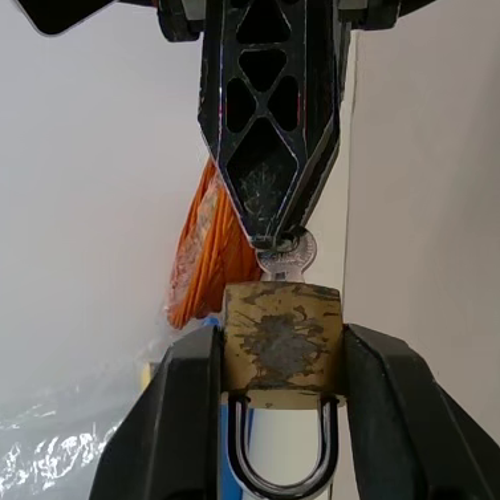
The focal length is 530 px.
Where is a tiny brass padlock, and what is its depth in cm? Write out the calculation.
Pixel: (281, 325)
Opposite edges: (226, 345), (338, 345)
Apparent size = 338 - 226 = 112 px
Actual size ≈ 2.1 cm
Distance from the camera = focal length · actual size / apparent size = 530 · 2.1 / 112 = 9.9 cm
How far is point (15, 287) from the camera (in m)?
0.660
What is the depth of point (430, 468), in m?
0.062
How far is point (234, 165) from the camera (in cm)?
10.8
